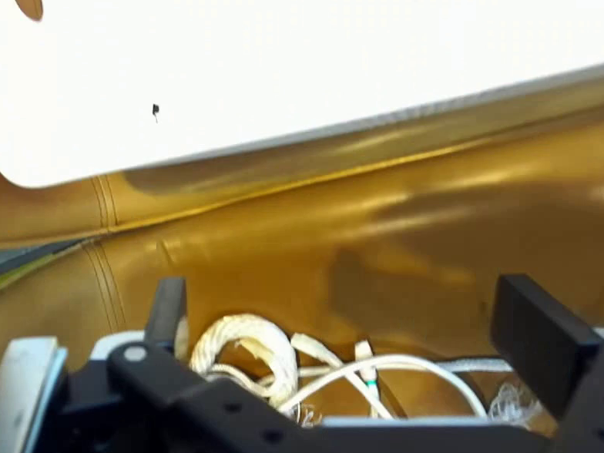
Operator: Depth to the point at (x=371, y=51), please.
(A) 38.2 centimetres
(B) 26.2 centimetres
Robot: A
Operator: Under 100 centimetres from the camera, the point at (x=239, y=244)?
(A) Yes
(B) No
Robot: A
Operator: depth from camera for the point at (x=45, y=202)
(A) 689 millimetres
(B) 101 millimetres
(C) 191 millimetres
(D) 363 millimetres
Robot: D
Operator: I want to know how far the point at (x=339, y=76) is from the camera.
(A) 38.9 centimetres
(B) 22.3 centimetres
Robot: A
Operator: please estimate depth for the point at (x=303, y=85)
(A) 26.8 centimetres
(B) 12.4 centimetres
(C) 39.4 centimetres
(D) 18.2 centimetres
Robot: C
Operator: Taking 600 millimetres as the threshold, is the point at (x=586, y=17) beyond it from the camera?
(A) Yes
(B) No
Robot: B
